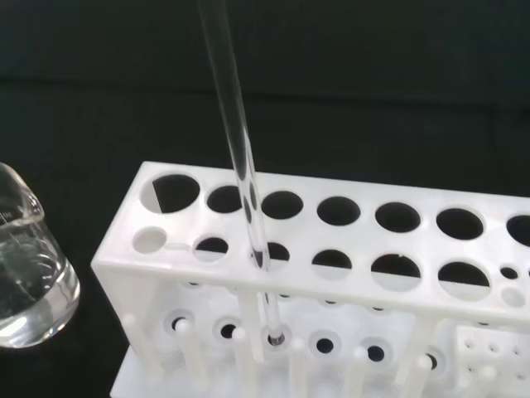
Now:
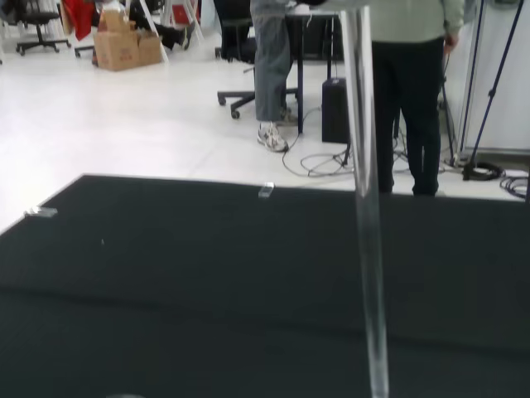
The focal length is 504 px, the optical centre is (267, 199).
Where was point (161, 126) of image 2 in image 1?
out of view
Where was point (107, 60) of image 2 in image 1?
out of view
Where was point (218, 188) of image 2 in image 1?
out of view
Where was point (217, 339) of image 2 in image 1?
[127, 113]
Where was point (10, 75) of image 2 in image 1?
out of view
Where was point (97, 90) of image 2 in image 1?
out of view
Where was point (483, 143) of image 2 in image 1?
out of view
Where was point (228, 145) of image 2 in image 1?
out of view
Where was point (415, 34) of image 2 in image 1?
out of view
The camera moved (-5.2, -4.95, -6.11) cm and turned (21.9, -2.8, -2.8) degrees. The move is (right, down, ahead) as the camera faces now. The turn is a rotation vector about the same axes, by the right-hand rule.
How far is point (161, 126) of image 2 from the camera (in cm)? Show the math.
In image 1: out of view, so can't triangulate
Depth by eye ≈ 362.9 cm
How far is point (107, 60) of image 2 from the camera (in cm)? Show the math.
In image 1: out of view, so can't triangulate
Depth by eye ≈ 525.3 cm
